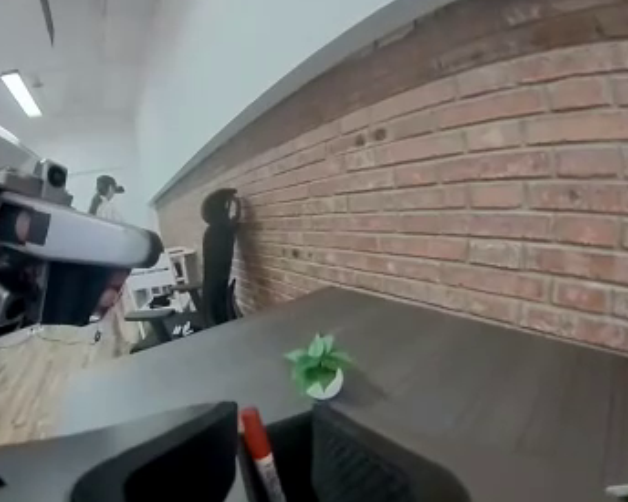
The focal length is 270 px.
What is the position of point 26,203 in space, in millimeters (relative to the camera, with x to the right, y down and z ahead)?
(-176, -34, 116)

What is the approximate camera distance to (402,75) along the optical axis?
605 mm

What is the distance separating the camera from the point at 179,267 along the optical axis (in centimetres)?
235.4

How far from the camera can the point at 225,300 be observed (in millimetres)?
1252

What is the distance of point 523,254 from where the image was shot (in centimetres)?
48.5

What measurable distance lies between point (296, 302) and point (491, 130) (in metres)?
0.65

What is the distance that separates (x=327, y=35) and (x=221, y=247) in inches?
37.22

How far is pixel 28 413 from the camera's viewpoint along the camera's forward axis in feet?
3.45

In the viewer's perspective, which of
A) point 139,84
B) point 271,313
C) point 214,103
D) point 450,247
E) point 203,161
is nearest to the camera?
point 450,247

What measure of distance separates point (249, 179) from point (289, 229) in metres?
0.39

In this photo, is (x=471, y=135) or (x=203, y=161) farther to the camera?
(x=203, y=161)

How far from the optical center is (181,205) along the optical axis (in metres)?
2.49

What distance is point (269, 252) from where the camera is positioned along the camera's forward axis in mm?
1264

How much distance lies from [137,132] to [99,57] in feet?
4.25

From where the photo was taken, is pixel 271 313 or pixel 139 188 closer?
pixel 271 313

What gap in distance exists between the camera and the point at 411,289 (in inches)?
27.76

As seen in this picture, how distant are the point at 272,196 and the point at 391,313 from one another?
711 mm

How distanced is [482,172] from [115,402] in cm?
83.8

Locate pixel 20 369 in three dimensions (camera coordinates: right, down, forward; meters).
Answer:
(-2.666, 1.064, 1.541)

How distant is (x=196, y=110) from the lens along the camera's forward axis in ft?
4.38

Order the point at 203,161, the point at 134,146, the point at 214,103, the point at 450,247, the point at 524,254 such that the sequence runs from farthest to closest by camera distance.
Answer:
the point at 134,146, the point at 203,161, the point at 214,103, the point at 450,247, the point at 524,254

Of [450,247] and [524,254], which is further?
[450,247]

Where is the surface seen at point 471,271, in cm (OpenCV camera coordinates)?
(34.5, 3.9, 57.3)
